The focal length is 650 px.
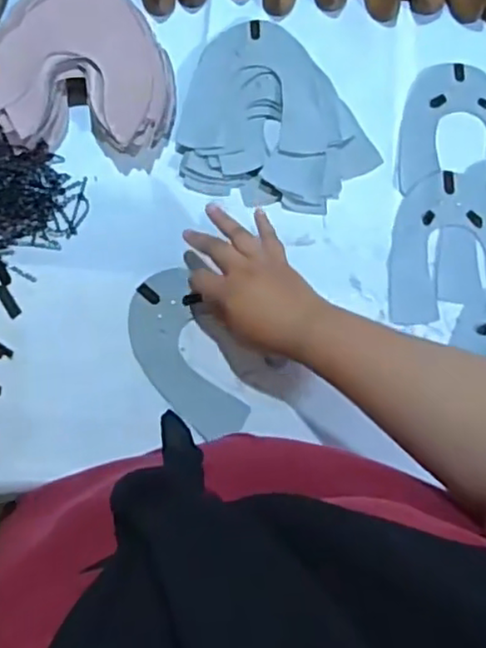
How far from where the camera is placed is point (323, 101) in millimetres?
695

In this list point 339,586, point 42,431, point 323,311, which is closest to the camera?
point 339,586

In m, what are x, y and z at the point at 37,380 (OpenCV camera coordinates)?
(-0.202, 0.054, 0.640)

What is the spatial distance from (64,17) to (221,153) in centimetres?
22.2

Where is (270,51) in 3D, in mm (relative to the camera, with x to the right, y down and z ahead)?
(32, -310, 704)

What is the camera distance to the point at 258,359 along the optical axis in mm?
670

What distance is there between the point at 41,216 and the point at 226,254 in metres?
0.206

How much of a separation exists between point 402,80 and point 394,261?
218mm

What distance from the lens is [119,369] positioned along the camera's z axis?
64.6 centimetres

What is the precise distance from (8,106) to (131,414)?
0.332m

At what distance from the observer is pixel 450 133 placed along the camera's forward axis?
726 mm

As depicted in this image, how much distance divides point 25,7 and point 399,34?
43.2 cm

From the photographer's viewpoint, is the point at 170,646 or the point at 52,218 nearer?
the point at 170,646

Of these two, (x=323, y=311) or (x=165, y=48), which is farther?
(x=165, y=48)

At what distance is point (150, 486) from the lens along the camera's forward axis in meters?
0.379

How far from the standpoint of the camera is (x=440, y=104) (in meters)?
0.732

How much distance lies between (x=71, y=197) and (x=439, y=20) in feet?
1.583

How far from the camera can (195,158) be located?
0.683 metres

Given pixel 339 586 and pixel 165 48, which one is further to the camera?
pixel 165 48

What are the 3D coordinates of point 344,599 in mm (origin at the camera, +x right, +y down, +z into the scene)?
(35, 95, 250)

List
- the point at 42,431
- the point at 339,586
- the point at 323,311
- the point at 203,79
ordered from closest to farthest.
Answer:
the point at 339,586
the point at 323,311
the point at 42,431
the point at 203,79

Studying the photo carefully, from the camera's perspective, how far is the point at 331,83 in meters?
0.705

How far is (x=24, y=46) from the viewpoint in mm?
628
